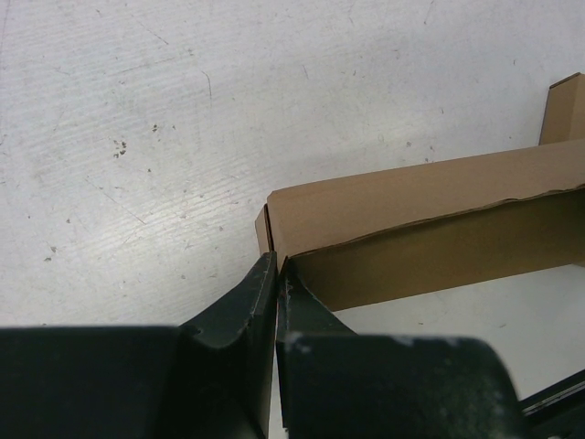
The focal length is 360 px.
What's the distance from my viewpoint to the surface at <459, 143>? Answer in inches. 10.5 in
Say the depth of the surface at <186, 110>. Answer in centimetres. 24.0 cm
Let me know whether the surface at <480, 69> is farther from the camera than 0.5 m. no
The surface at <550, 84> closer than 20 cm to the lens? no
